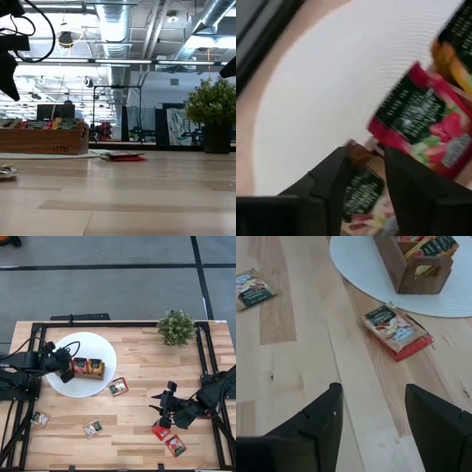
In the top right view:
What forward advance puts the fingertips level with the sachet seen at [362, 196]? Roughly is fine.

3 centimeters forward.

